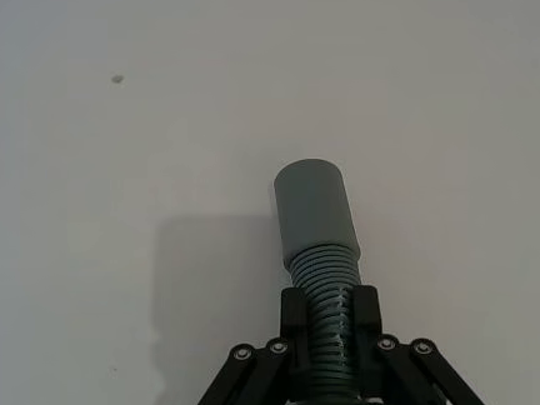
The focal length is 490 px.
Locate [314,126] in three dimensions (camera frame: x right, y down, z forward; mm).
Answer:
(22, -37, 245)

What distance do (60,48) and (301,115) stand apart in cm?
13.1

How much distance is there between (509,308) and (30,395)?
183mm

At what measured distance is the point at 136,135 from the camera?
244 mm

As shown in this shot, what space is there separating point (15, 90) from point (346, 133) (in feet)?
0.539

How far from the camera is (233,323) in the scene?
186 mm

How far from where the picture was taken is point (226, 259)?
20.2 centimetres

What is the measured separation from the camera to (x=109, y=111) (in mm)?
251

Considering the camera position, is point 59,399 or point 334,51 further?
point 334,51

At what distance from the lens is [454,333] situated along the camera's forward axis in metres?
0.185

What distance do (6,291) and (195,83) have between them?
0.134 m

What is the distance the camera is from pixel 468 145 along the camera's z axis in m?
0.235

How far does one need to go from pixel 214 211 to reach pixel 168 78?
0.290 ft

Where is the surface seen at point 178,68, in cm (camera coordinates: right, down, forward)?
(-4.8, -7.1, 26.9)

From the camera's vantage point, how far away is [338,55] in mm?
276

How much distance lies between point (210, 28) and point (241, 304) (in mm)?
169

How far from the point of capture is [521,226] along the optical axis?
0.694ft

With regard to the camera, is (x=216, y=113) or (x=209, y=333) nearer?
(x=209, y=333)

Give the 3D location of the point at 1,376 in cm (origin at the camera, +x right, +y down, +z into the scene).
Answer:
(-9.4, 6.2, 17.6)

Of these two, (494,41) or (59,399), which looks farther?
(494,41)

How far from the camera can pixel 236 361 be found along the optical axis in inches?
5.65
